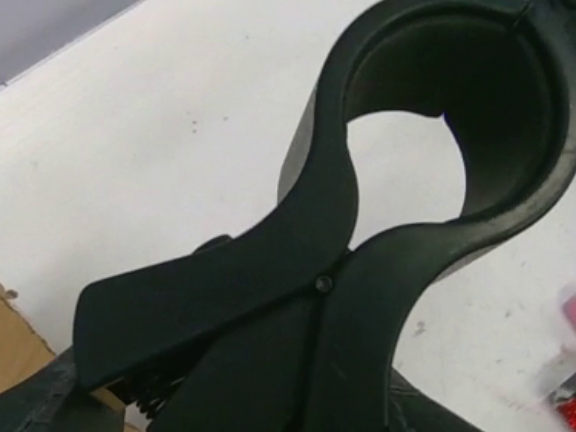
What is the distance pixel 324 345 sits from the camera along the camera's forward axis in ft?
0.31

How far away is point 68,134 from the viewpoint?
0.42 meters

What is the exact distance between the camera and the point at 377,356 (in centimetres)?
9.5

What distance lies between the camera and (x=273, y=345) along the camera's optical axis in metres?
0.10

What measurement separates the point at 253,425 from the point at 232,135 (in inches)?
13.77

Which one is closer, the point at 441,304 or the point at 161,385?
the point at 161,385

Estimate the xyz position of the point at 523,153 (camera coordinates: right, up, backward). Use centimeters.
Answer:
(4.1, 1.1, -12.0)

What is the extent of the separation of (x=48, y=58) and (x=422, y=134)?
251 mm

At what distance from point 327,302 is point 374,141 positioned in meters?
0.35

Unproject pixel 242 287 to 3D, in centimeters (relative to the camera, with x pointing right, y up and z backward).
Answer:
(-0.7, -1.1, -9.7)

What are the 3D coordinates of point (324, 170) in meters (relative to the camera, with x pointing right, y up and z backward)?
(0.005, 0.007, -0.102)

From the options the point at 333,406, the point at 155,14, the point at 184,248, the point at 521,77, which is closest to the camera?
the point at 333,406

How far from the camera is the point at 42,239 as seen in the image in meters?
0.41

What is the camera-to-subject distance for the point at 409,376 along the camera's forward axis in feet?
1.34

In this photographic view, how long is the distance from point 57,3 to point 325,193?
1.228 feet

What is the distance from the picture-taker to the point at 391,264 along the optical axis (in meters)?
0.10

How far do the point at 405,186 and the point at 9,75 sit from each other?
0.878 ft

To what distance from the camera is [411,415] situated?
0.09 m

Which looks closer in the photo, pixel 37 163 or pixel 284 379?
pixel 284 379

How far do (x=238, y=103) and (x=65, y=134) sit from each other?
113 mm

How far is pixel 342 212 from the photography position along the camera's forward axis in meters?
0.10

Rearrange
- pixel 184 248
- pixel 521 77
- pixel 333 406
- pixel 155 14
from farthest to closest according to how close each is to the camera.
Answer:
pixel 155 14, pixel 184 248, pixel 521 77, pixel 333 406

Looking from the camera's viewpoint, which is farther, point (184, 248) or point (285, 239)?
point (184, 248)
